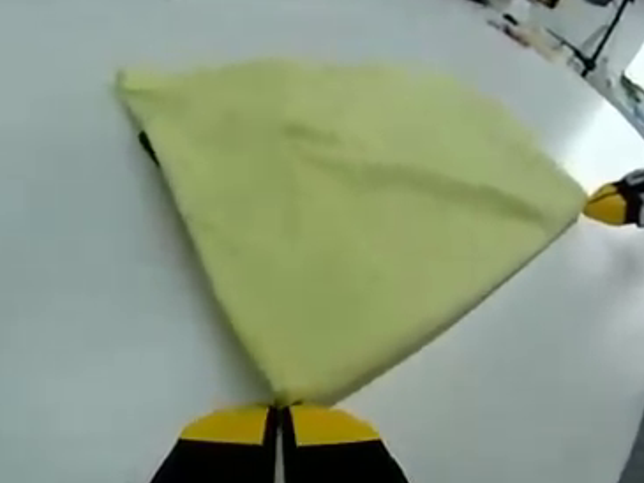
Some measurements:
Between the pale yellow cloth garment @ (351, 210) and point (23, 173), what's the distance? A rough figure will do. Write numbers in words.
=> seventeen centimetres
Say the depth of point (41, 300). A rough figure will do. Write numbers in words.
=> eleven centimetres
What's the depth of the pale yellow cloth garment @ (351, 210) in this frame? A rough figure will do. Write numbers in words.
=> nineteen centimetres
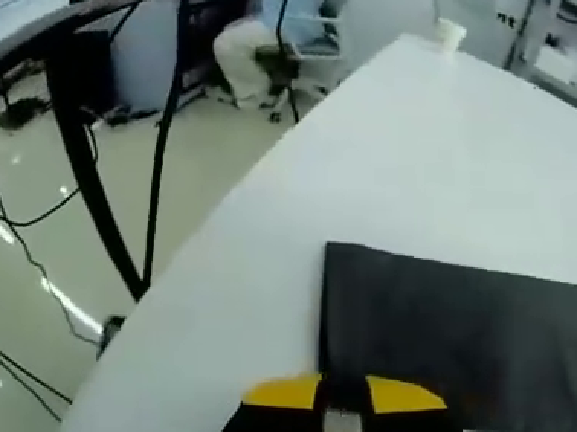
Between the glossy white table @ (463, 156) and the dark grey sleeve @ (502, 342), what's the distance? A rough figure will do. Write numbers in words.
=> twenty centimetres
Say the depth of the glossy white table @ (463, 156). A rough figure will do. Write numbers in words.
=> twenty-eight centimetres
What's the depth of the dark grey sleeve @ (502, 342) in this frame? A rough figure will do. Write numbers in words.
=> thirteen centimetres
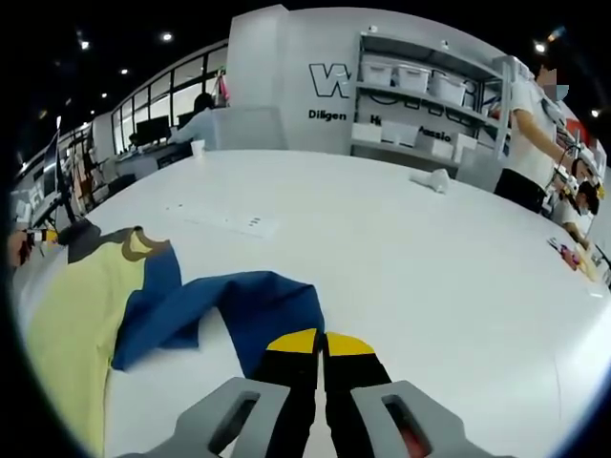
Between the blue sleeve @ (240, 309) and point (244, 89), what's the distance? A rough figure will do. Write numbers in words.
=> two hundred seventy-two centimetres
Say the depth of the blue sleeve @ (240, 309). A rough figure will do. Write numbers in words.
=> seventeen centimetres
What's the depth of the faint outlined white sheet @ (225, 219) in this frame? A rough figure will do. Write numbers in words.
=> thirty-two centimetres
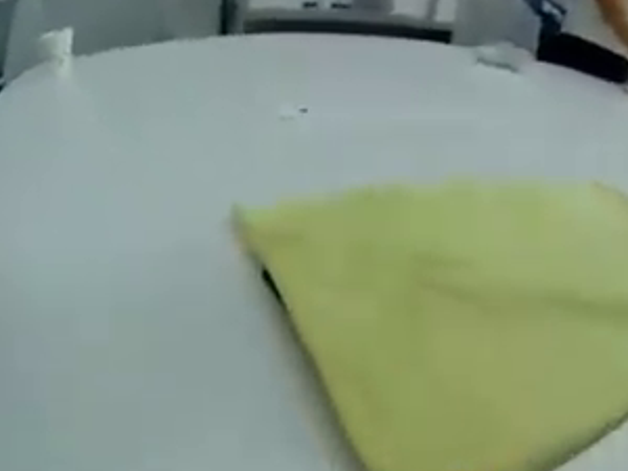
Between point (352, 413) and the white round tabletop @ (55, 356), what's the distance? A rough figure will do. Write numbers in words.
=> fifteen centimetres
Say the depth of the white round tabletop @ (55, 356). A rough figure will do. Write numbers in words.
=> nineteen centimetres
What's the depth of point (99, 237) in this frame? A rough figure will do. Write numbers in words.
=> twenty-seven centimetres
